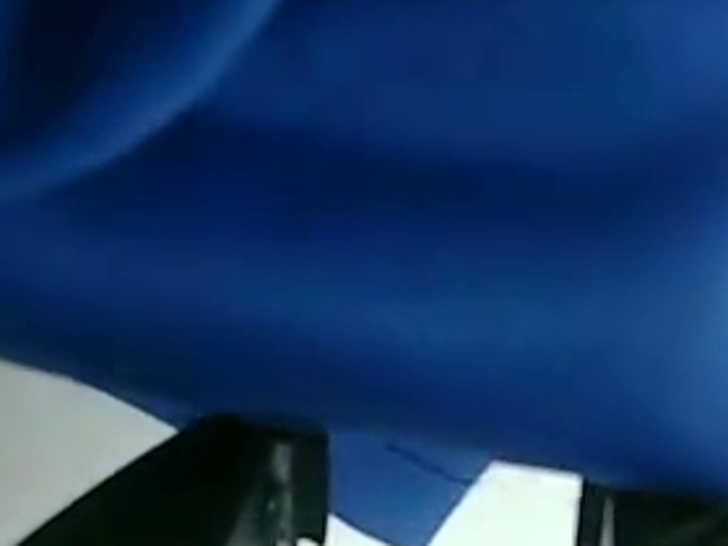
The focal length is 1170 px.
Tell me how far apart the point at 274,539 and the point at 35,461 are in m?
0.031

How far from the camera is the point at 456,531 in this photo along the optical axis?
0.135 m

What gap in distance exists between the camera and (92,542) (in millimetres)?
103

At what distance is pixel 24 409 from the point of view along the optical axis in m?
0.131

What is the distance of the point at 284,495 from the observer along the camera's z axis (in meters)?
0.121

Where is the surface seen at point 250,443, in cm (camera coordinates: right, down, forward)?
(-1.1, 1.7, 11.9)

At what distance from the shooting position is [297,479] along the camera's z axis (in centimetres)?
12.3

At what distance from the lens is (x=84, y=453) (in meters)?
0.132

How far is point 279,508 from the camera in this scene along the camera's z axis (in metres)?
0.120

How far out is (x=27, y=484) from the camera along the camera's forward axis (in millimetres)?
134

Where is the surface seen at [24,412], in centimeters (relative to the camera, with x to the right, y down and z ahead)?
(-3.7, 1.5, 13.1)

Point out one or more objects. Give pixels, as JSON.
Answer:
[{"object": "blue cloth", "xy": [315, 92]}]
